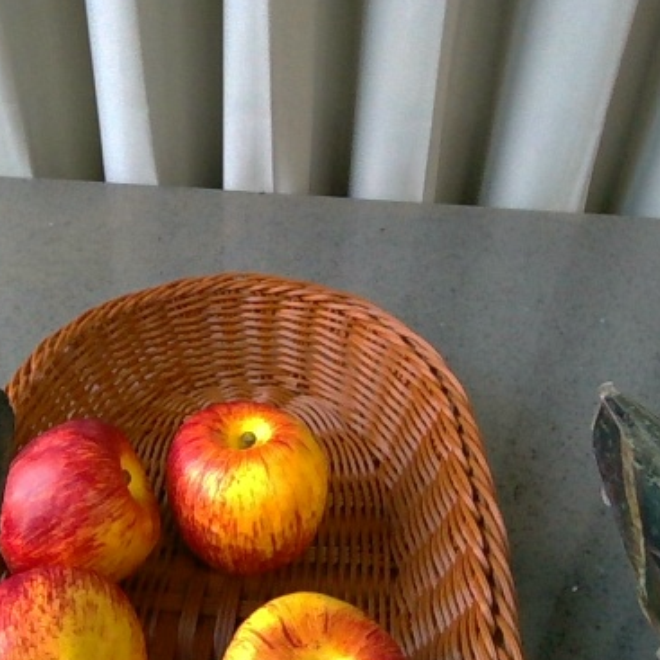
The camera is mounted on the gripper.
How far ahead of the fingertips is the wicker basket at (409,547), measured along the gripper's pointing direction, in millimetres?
138
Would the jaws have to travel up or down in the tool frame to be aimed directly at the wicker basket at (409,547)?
down
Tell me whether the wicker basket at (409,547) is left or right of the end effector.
right
